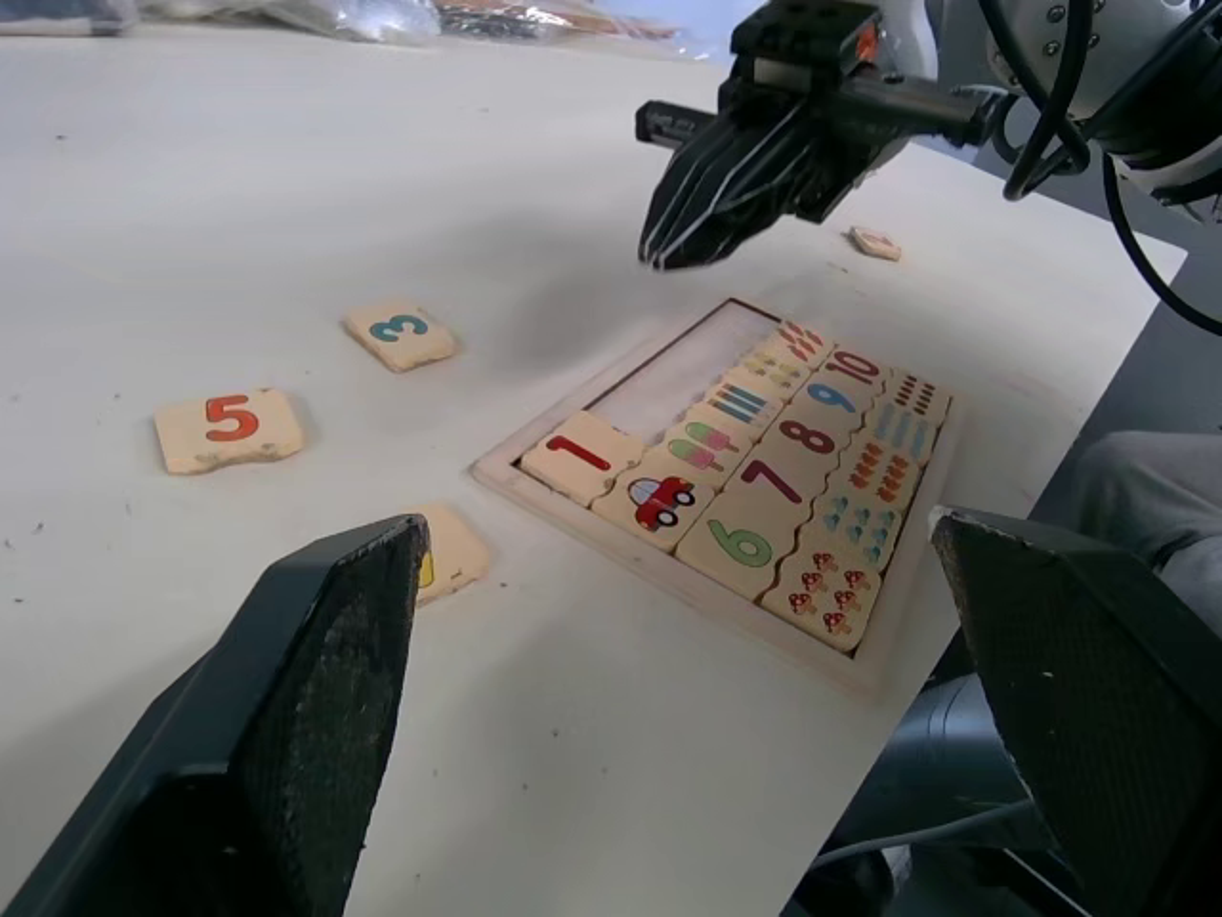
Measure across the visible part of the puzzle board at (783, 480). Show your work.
Physical size: about 12.9 cm
Edges: (593, 381), (920, 551)
Size in the image = sqrt((920 - 593)^2 + (551 - 381)^2) = 369 px
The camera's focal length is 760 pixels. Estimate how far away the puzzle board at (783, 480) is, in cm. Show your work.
Depth = focal length * physical size / size in the image = 760 * 12.9 / 369 = 26.6 cm
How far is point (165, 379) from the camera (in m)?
0.232
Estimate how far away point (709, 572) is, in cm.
21.6
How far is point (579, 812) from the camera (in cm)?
15.6
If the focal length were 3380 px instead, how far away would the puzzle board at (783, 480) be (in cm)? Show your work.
Depth = focal length * physical size / size in the image = 3380 * 12.9 / 369 = 118.2 cm
